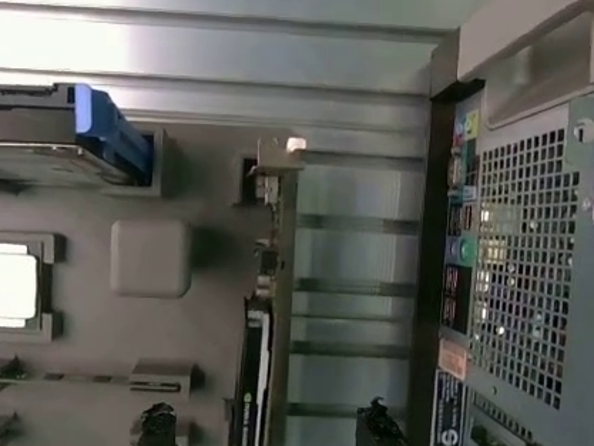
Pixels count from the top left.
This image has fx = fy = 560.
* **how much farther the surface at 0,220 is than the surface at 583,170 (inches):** 4.2
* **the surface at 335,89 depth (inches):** 14.1
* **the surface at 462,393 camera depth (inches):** 13.6
